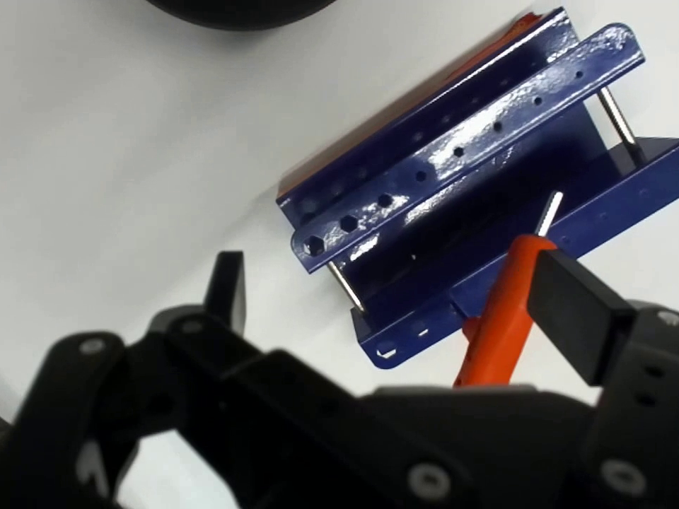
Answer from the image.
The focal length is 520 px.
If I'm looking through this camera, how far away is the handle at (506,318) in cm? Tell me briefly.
Looks like 29.6cm.

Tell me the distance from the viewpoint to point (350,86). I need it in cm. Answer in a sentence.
It's about 37.5cm away.

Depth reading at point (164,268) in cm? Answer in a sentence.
I'd estimate 39.3cm.

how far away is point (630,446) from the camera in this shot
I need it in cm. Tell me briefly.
Around 7.7cm.

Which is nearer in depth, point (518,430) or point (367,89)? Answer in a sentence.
That's point (518,430).

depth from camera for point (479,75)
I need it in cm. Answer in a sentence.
That's 35.6cm.

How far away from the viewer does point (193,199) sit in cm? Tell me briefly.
Roughly 38.1cm.

